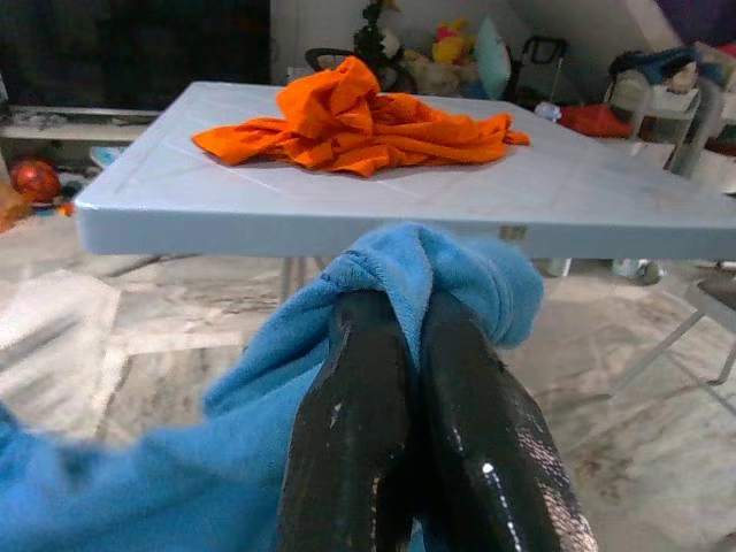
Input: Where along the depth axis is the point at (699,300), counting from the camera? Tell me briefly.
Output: Roughly 1064 mm from the viewpoint.
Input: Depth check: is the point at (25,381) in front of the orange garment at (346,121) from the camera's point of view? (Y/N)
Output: N.
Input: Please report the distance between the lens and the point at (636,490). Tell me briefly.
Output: Looks like 1057 mm.
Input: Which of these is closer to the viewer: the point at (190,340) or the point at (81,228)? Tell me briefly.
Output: Looks like the point at (81,228).
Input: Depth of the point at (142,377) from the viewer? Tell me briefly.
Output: It's 1216 mm away.
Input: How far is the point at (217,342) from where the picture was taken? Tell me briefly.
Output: That's 1354 mm.
